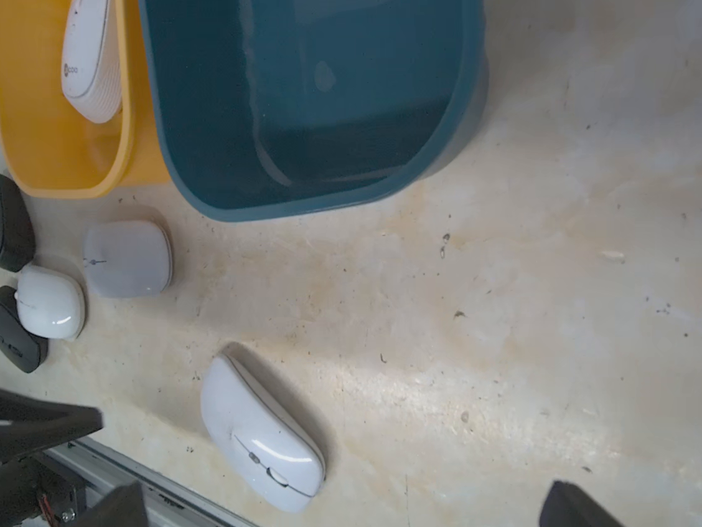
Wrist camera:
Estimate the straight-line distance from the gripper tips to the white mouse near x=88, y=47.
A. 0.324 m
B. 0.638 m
A. 0.324 m
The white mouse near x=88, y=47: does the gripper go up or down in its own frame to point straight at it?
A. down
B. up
B. up
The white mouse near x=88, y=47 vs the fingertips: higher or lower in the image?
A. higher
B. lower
A. higher
